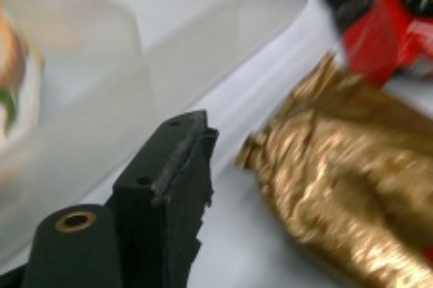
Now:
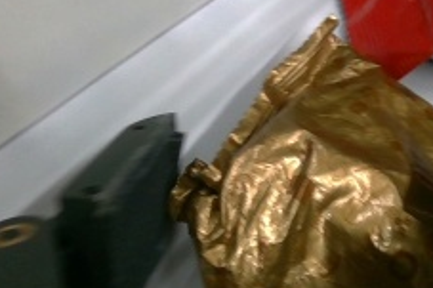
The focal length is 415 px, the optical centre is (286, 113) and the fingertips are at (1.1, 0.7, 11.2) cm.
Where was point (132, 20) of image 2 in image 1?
[209, 67]
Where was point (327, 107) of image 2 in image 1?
[328, 102]
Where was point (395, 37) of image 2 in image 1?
[376, 60]
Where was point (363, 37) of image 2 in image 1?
[357, 62]
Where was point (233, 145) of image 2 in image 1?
[273, 124]
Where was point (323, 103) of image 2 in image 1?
[326, 101]
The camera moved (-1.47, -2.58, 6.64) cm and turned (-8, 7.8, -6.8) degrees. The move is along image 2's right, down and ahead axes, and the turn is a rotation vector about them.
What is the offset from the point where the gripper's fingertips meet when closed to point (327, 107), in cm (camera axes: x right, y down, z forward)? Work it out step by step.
Match in image 1: (328, 102)
Lens distortion: small
Without the rotation = (328, 102) rotated by (8, -7.8, 6.8) degrees = (276, 45)
Disparity in y = 45 - 107 = -62 px
Pixels from centre = 45 - 113 = -68 px
Depth = (focal length · move down - pixels from centre · move ahead) / disparity = (415 · (-2.58) - (-68) · 6.64) / (-62) = (-1070.7 - (-451.52)) / (-62) = -619.18 / (-62) = 10.0 cm
Right of the camera = (x - centre x) · depth / focal length = (327 - 286) · 10.0 / 415 = 1.0 cm
Down from the camera = (y - centre y) · depth / focal length = (107 - 113) · 10.0 / 415 = -0.1 cm
Offset = (right, down, depth) - fingertips = (1.0, -0.1, 10.0) - (1.1, 0.7, 11.2) = (-0.1, -0.8, -1.2) cm
Would closing now pinch that exact spot? maybe
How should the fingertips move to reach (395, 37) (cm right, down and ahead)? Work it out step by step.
Match in image 1: (376, 60)
Lens distortion: small
Without the rotation = (376, 60) rotated by (8, -7.8, 6.8) degrees = (329, 9)
Disparity in x = 329 - 395 = -66 px
Pixels from centre = 329 - 286 = 43 px
Depth = (focal length · move right - pixels from centre · move ahead) / disparity = (415 · (-1.47) - 43 · 6.64) / (-66) = (-610.05 - 285.52) / (-66) = -895.57 / (-66) = 13.6 cm
Right of the camera = (x - centre x) · depth / focal length = (395 - 286) · 13.6 / 415 = 3.6 cm
Down from the camera = (y - centre y) · depth / focal length = (37 - 113) · 13.6 / 415 = -2.5 cm
Offset = (right, down, depth) - fingertips = (3.6, -2.5, 13.6) - (1.1, 0.7, 11.2) = (2.5, -3.2, 2.4) cm
Would closing now pinch that exact spot? no
